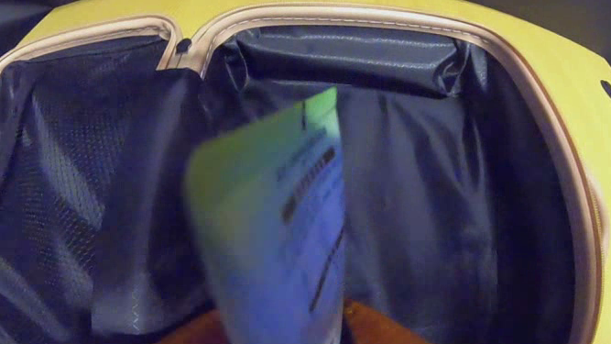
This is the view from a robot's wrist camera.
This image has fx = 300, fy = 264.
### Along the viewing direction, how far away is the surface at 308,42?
about 193 millimetres

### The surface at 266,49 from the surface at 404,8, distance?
about 110 millimetres

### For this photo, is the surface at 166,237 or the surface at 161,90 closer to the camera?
the surface at 166,237

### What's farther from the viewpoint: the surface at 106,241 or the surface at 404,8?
the surface at 404,8

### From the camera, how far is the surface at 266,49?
about 191 millimetres

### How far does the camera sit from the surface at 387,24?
about 186 millimetres

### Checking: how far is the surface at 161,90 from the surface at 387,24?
about 164 millimetres

